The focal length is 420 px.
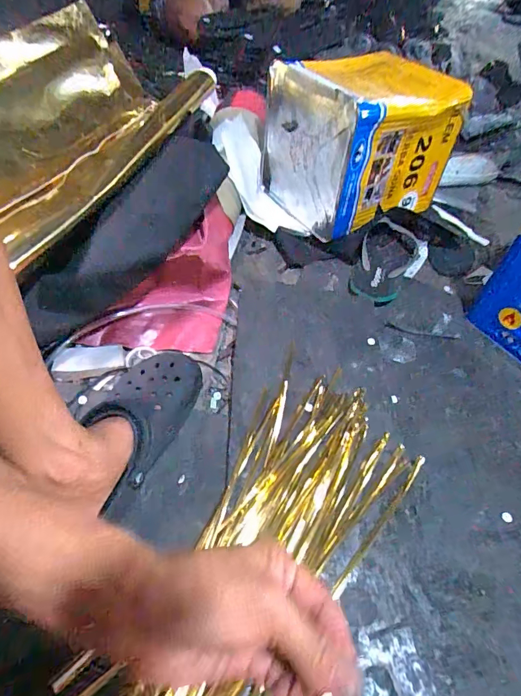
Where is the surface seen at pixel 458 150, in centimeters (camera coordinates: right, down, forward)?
(43.5, -43.5, 92.2)

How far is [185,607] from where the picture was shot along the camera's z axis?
20.5 centimetres

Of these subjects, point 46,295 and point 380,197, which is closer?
point 46,295

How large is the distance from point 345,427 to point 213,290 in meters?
0.314

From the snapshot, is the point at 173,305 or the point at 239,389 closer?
the point at 239,389

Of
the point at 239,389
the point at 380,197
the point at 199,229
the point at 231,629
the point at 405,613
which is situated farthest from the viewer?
the point at 380,197

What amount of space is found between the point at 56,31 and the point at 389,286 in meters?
0.764

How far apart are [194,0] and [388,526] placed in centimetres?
150.7

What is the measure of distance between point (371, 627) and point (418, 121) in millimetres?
714

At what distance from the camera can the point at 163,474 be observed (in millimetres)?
523

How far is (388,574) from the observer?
0.476 metres

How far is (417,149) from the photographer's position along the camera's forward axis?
0.721 m

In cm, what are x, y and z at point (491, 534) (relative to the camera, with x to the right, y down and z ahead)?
(28.3, 22.9, 51.4)

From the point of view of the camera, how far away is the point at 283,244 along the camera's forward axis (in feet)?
2.586

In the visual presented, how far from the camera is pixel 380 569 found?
478 millimetres

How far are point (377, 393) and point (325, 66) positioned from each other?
0.598 metres

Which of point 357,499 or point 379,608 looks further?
point 357,499

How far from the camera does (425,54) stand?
1.212 m

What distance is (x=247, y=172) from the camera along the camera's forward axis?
2.734 ft

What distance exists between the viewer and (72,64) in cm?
84.3

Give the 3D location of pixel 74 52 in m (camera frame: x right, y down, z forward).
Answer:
(-0.371, -0.588, 0.835)

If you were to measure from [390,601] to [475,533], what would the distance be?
0.142 meters

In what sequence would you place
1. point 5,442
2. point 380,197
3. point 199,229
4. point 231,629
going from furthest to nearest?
point 380,197 → point 199,229 → point 5,442 → point 231,629
